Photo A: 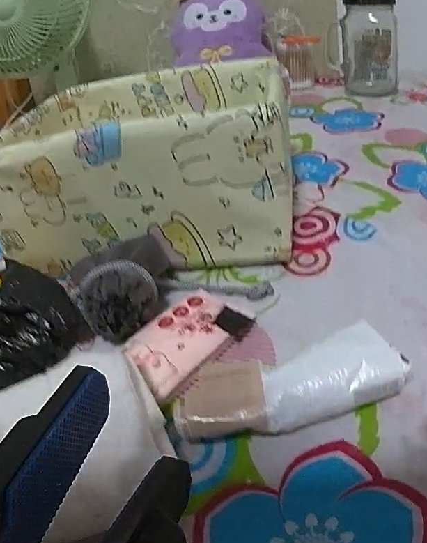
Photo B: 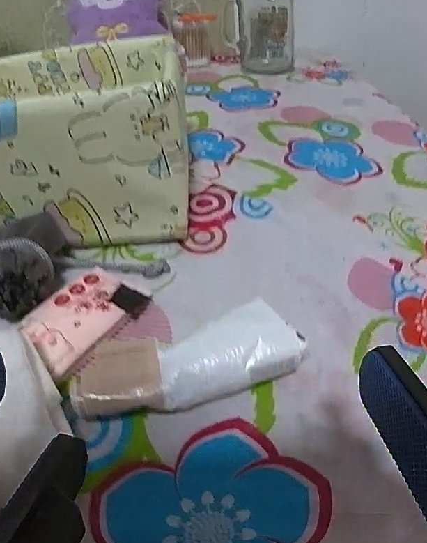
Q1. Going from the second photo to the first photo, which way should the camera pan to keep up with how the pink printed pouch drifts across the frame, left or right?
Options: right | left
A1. right

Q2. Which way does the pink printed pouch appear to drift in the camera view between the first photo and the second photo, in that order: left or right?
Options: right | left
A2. left

